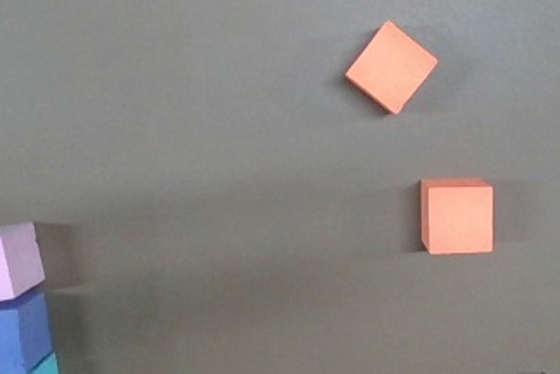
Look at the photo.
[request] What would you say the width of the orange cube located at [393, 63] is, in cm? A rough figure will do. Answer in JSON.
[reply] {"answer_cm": 6}
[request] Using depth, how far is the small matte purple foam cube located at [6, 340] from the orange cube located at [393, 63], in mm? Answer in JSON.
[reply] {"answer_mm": 435}
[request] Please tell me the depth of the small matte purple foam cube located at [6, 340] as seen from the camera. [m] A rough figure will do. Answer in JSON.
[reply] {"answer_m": 0.61}
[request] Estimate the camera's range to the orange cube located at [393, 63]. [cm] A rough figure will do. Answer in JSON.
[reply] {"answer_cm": 60}
